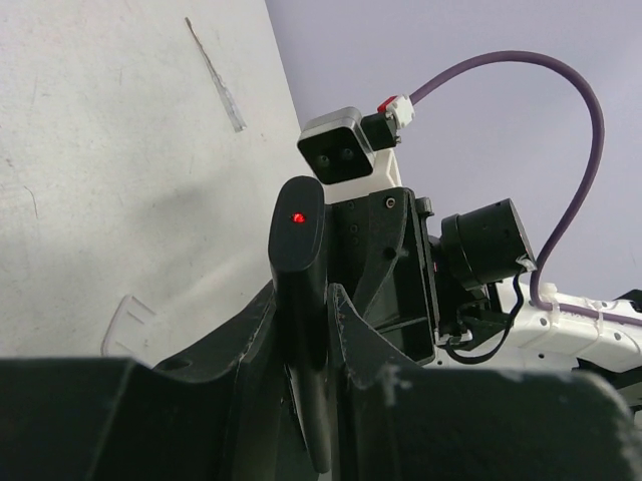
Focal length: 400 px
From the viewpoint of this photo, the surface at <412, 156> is 74.1 cm away.
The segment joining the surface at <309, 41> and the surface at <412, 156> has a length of 28.6 cm.
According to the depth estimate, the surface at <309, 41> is 72.3 cm from the camera.
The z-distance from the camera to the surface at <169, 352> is 31.9 cm.
